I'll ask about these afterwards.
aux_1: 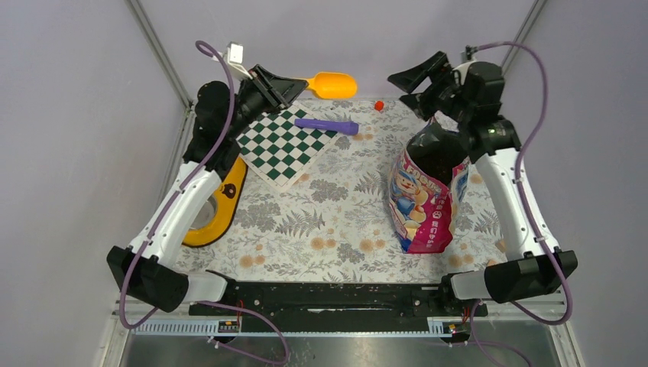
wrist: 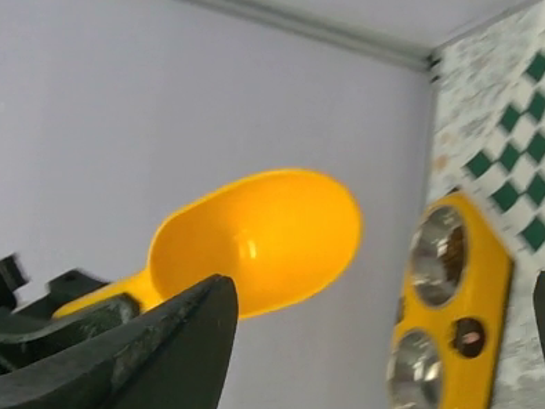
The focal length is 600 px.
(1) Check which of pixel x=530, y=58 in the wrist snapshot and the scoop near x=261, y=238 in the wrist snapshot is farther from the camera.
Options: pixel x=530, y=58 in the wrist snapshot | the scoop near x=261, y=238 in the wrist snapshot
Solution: pixel x=530, y=58 in the wrist snapshot
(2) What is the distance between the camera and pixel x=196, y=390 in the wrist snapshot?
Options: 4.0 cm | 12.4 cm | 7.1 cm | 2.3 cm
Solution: 12.4 cm
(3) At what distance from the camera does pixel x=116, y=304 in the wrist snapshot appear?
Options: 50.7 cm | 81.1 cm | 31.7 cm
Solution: 31.7 cm
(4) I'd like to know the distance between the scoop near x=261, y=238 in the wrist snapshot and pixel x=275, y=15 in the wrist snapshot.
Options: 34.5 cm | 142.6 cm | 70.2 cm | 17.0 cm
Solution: 70.2 cm
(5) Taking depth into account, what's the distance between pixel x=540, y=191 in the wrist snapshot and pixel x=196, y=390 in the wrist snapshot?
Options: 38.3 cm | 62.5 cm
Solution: 62.5 cm
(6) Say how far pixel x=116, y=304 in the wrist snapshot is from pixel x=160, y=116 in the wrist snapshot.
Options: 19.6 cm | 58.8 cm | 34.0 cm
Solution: 58.8 cm
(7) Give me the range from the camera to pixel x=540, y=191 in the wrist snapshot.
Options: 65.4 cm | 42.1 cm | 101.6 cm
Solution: 65.4 cm
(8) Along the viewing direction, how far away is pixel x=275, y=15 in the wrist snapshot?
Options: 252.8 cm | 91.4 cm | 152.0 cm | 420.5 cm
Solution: 91.4 cm
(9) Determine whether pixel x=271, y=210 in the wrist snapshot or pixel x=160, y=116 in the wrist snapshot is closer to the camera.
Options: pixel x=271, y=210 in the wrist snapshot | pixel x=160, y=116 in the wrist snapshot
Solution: pixel x=271, y=210 in the wrist snapshot
